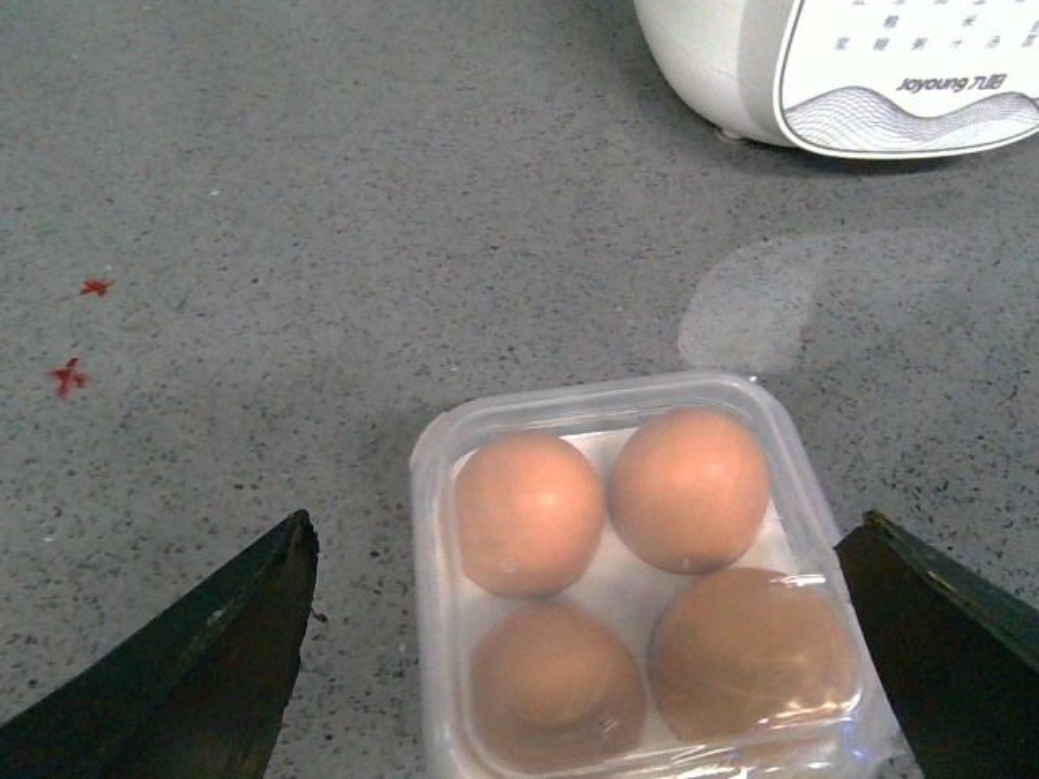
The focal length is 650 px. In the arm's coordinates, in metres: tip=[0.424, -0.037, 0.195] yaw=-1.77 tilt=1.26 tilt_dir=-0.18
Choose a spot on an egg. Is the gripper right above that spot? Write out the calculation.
Egg: at (690, 471)
Where the gripper would land: (567, 638)
Offset right in the image: about 0.032 m
Offset up in the image: about 0.041 m
Image right, in the arm's axes = (cos(yaw), sin(yaw)) = (cos(-1.77), sin(-1.77)) = (-0.198, -0.980)
Image up, in the arm's axes = (-sin(yaw), cos(yaw)) = (0.980, -0.198)
Move = offset right * image right + offset up * image up = 0.032 * (-0.198, -0.980) + 0.041 * (0.980, -0.198) = (0.034, -0.039) m
Goal = tip + move = (0.424, -0.037) + (0.034, -0.039) = (0.458, -0.076) m
Length of the move = sqrt(0.034^2 + (-0.039)^2) = 0.052 m
Lined up (within 0.02 m)? 0.052 >= 0.02, so no
